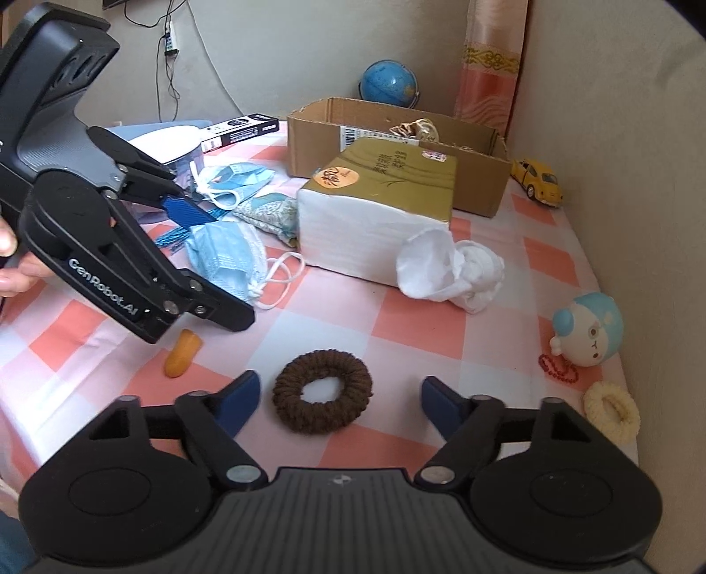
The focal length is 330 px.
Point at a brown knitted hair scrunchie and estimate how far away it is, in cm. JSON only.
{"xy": [305, 417], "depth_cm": 13.9}
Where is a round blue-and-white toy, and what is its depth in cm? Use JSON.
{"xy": [589, 327], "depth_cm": 15.4}
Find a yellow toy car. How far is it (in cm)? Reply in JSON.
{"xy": [538, 180], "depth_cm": 34.8}
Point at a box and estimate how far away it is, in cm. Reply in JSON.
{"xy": [322, 128], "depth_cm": 28.8}
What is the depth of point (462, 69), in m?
0.683
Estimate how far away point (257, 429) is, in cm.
14.4
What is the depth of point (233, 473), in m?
0.055
